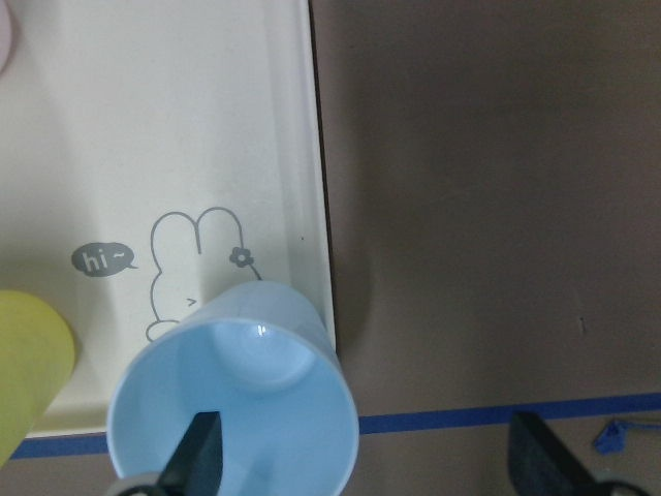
Given the point at (223, 476) and the point at (364, 233), the farther one from the lens is the point at (364, 233).
A straight line from the point at (80, 290) to the point at (524, 48) would be 229 mm long.
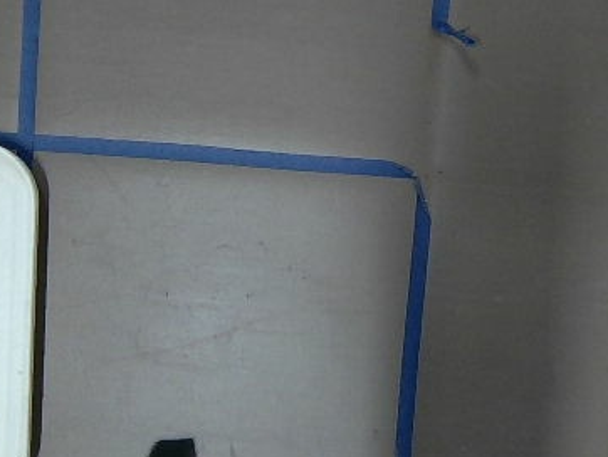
A straight line from the point at (131, 387) to the point at (93, 177) would be 130 mm long.
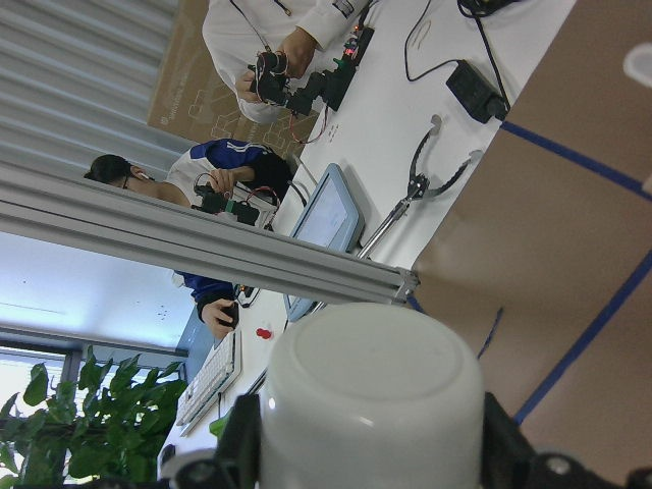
A straight line from the point at (397, 24) to the point at (332, 182) would be 352 mm long.
